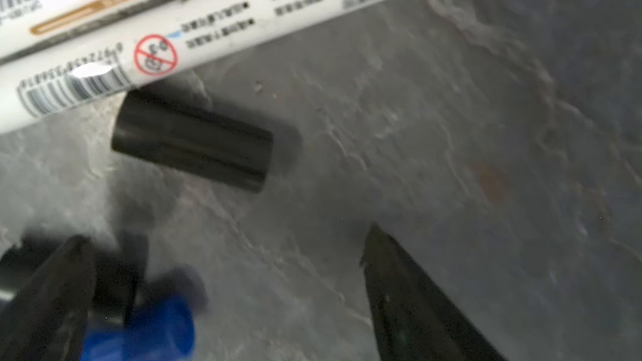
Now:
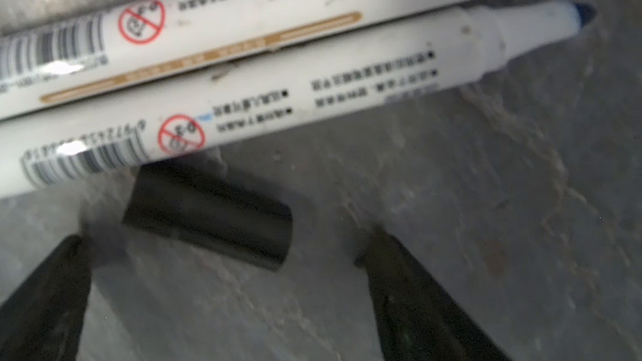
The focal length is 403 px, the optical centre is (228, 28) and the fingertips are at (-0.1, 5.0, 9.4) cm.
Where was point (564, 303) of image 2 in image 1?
[574, 230]
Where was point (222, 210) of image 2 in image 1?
[202, 131]
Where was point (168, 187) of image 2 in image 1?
[151, 113]
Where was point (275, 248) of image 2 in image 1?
[254, 165]
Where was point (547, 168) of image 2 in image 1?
[533, 80]
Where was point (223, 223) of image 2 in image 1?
[204, 144]
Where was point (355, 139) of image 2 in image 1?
[332, 64]
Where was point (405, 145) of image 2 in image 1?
[382, 66]
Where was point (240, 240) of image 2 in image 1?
[218, 158]
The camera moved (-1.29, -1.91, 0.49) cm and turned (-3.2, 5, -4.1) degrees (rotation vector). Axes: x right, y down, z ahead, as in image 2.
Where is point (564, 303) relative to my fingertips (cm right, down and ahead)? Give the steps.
Match in image 1: (574, 230)
Lens distortion: small
With the camera's turn undone = (574, 230) rotated by (3.2, -5, 4.1) degrees = (496, 211)
Parallax in y = 211 - 303 = -92 px
Pixels from centre = 211 - 28 = 183 px
Depth = (focal length × move down - pixels from centre × move ahead) / parallax = (403 × (-1.91) - 183 × 0.49) / (-92) = (-769.73 - 89.67) / (-92) = -859.4 / (-92) = 9.3 cm
Right of the camera ≈ 7.8 cm
Down from the camera ≈ 6.0 cm
From the fingertips = (right, down, depth) - fingertips = (7.8, 6.0, 9.3) - (-0.1, 5.0, 9.4) = (7.9, 1.0, -0.1) cm
Between the fingers? no
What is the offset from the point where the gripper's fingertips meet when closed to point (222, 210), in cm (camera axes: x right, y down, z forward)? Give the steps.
Match in image 1: (202, 131)
Lens distortion: small
With the camera's turn undone = (202, 131) rotated by (3.2, -5, 4.1) degrees = (160, 105)
Parallax in y = 105 - 210 = -105 px
Pixels from centre = 105 - 28 = 77 px
Depth = (focal length × move down - pixels from centre × move ahead) / parallax = (403 × (-1.91) - 77 × 0.49) / (-105) = (-769.73 - 37.73) / (-105) = -807.46 / (-105) = 7.7 cm
Right of the camera ≈ -0.1 cm
Down from the camera ≈ 3.3 cm
From the fingertips = (right, down, depth) - fingertips = (-0.1, 3.3, 7.7) - (-0.1, 5.0, 9.4) = (0.0, -1.7, -1.7) cm
Between the fingers? no
